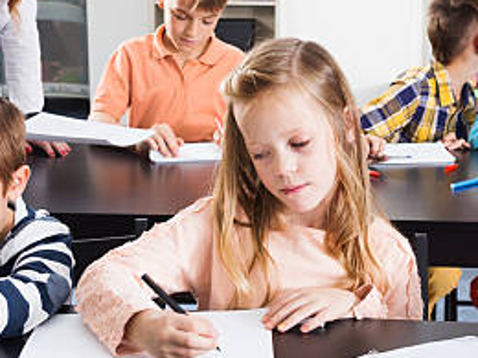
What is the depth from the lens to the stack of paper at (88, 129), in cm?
250.6
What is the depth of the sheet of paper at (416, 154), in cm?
247.3
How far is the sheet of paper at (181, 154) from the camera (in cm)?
243.2
